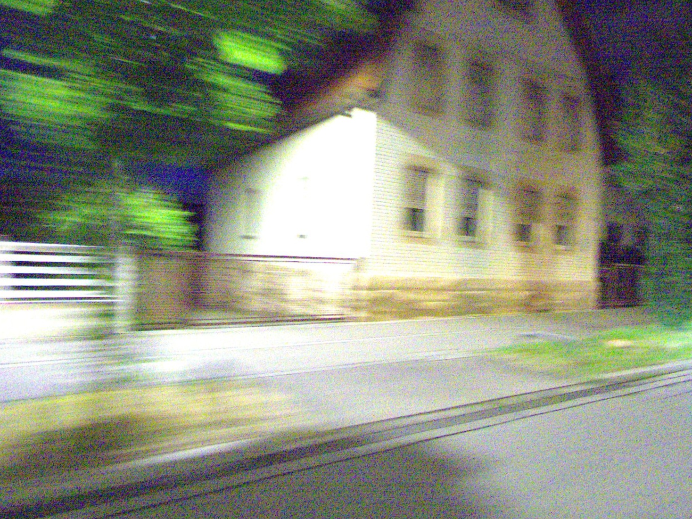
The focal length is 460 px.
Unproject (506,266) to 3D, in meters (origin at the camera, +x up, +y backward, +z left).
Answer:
(-0.18, -13.03, -4.38)

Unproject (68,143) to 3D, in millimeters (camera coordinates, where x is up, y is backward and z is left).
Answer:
(918, -3723, 2288)

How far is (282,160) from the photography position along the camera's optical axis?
13357mm

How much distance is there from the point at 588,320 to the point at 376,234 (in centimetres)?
567

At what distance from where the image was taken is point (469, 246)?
12.2 metres

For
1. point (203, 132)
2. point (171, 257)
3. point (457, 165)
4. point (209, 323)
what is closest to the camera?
point (203, 132)

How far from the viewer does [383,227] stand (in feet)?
34.7

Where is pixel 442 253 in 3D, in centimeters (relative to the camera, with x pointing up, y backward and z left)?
(14, -1165, -237)

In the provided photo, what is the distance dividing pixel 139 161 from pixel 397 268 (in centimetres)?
780

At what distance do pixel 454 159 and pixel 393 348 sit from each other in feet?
19.9

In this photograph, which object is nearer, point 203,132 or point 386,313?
point 203,132

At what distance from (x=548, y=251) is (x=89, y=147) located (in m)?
13.2

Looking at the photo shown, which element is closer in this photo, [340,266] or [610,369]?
[610,369]

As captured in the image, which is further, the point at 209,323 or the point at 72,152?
the point at 209,323

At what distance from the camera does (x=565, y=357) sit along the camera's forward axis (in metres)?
6.93

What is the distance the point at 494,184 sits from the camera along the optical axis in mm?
12643

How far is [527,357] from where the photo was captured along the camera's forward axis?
6942 mm

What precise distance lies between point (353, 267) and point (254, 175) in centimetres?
640

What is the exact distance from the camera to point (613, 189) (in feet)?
76.4

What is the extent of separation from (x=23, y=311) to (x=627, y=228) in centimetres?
2595

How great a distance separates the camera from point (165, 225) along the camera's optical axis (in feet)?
26.1

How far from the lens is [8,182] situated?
130 feet

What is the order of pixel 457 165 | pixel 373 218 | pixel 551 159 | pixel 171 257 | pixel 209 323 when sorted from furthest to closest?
pixel 551 159
pixel 457 165
pixel 373 218
pixel 209 323
pixel 171 257
